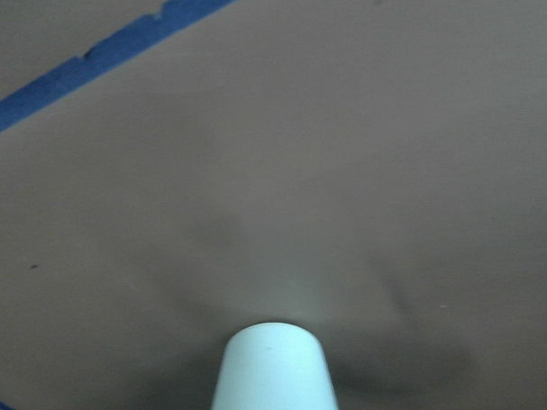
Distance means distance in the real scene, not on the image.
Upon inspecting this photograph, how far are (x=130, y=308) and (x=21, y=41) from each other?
5.70 inches

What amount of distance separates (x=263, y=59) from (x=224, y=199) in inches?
2.55

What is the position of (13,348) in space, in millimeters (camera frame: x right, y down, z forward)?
(-161, 89, 258)

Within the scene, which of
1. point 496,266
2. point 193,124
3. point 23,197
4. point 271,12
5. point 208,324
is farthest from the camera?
point 208,324

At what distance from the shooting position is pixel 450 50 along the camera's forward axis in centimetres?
14.8

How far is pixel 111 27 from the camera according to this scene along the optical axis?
144 millimetres

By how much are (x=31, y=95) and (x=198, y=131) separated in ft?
0.209

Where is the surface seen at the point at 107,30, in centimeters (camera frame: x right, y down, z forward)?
(-5.7, -6.0, 14.5)

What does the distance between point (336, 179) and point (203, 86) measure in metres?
0.068

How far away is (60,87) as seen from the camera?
0.157m

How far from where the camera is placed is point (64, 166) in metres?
0.178

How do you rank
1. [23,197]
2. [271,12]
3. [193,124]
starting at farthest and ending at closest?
1. [23,197]
2. [193,124]
3. [271,12]

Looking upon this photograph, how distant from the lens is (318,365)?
8.90 inches

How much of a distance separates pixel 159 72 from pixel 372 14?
0.077 meters

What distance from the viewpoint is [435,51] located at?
0.489 ft

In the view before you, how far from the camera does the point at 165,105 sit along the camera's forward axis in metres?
0.161

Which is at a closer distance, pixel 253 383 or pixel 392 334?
pixel 253 383

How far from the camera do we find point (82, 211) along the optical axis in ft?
0.631

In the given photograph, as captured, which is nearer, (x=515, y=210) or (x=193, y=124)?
(x=193, y=124)

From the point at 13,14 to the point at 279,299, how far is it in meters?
0.172

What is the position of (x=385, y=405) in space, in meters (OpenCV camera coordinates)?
(0.080, 0.144, 0.298)

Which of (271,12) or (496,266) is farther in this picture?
(496,266)

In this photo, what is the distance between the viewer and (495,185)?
182 millimetres
